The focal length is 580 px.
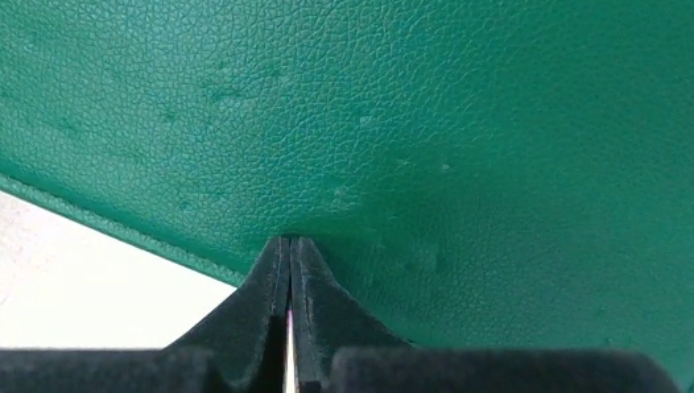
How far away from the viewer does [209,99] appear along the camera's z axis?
0.452ft

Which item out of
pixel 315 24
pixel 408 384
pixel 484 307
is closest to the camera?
pixel 408 384

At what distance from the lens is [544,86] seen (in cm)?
13.7

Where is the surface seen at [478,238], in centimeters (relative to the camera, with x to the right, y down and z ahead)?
(3.3, 1.0, 14.9)

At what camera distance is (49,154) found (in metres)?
0.14

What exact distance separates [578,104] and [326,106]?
0.06m

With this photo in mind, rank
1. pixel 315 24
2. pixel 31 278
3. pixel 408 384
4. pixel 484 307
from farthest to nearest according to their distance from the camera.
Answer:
pixel 31 278 > pixel 484 307 > pixel 315 24 > pixel 408 384

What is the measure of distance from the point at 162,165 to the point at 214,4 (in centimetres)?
4.2

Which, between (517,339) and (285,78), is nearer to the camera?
(285,78)

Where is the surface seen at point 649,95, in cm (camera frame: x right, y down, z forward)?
(7.0, -2.3, 13.8)

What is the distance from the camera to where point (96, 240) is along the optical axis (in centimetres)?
25.6

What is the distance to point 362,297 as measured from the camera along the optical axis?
0.508 ft

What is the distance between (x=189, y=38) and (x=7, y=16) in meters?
0.05

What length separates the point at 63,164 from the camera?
0.474 ft

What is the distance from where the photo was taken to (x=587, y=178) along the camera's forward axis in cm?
14.4

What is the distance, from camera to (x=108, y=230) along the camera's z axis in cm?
15.0

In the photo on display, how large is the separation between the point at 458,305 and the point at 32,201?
0.387ft

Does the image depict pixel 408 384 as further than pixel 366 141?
No

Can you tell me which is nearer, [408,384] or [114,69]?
[408,384]

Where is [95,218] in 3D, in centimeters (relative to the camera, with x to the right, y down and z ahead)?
(-6.8, 0.6, 14.9)

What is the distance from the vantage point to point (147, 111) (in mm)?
139

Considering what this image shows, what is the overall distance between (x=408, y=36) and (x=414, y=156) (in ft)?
0.09

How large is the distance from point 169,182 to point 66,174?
0.03 meters
